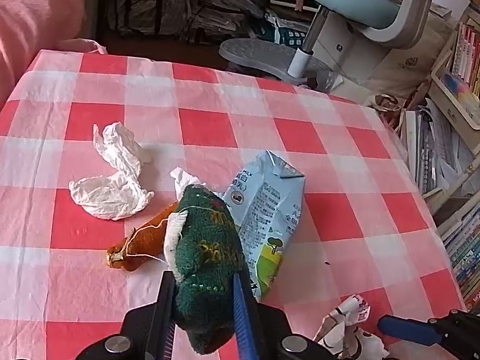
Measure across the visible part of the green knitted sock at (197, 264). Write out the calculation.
Physical span ≈ 2.8 cm
Edges: (168, 269), (244, 257)
Span in pixels = √((244 − 168)² + (269 − 257)²) = 77 px
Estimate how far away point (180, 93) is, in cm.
34.7
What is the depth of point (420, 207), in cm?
33.4
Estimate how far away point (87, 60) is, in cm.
34.5
